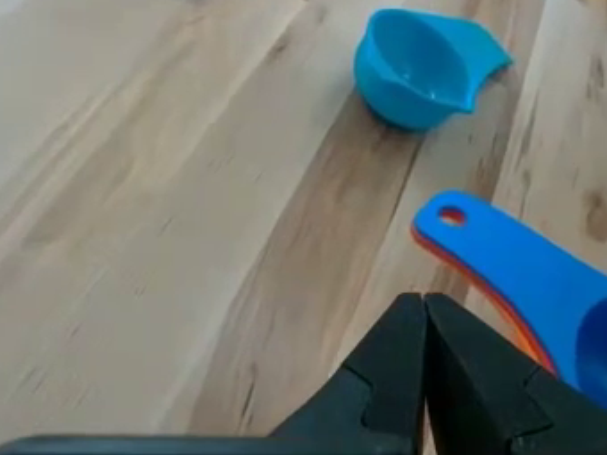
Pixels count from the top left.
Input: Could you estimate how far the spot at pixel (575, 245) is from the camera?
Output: Around 286mm.
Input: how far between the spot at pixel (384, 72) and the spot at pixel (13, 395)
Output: Around 183mm.
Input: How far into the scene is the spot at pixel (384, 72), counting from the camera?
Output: Around 252mm.
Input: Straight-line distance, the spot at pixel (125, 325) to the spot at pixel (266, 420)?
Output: Around 57mm.
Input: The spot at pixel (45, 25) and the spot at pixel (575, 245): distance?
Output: Around 265mm.
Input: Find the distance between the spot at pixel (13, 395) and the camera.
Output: Around 182mm.
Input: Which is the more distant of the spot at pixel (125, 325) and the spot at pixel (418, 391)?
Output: The spot at pixel (125, 325).
